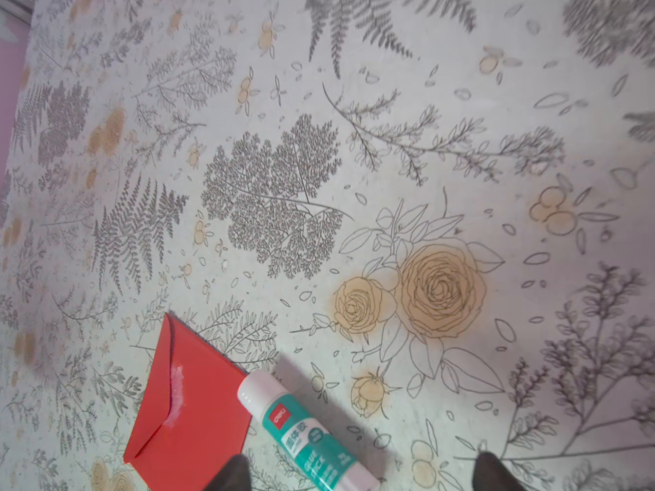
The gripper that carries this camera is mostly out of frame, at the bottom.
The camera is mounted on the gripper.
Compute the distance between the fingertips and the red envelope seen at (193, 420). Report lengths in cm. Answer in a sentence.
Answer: Distance from the claw tips to the red envelope seen at (193, 420) is estimated at 17cm.
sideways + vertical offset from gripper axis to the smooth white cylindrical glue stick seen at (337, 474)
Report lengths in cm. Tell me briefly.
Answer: The gripper should go 1cm to the left and 4cm down.
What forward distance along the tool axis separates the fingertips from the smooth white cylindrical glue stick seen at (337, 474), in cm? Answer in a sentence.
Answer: The smooth white cylindrical glue stick seen at (337, 474) lies ahead of the gripper tips, along the gripper axis, by 3cm.
